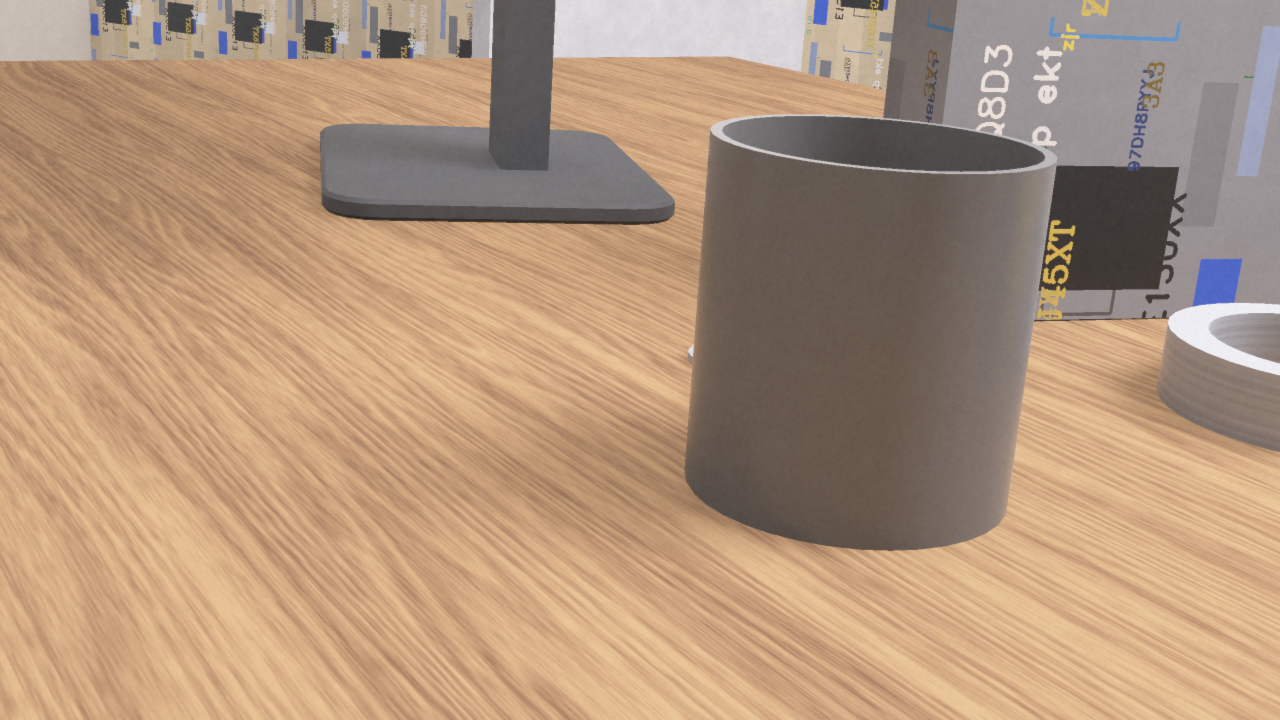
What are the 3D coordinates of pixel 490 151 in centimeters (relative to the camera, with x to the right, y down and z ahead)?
(-8.1, -11.3, 83.2)

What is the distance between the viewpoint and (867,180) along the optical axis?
35.6 cm

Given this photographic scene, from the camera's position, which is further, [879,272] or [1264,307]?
[1264,307]

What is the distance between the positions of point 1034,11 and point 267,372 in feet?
1.000

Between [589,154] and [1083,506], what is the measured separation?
0.480m

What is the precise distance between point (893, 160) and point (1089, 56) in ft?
0.578

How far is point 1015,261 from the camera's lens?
373 mm

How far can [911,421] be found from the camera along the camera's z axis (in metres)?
0.373

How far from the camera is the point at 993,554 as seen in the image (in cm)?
38.5

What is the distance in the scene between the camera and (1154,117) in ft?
1.937

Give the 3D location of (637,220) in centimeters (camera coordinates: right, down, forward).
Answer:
(-0.1, -6.6, 72.7)

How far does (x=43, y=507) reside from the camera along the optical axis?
377 mm

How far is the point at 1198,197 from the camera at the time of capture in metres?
0.607

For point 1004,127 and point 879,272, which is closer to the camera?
point 879,272

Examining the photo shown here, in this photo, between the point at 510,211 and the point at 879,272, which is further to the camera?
the point at 510,211

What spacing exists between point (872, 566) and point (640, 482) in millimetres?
73

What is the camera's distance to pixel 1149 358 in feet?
1.852

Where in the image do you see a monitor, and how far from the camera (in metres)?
(498, 165), 0.797 metres
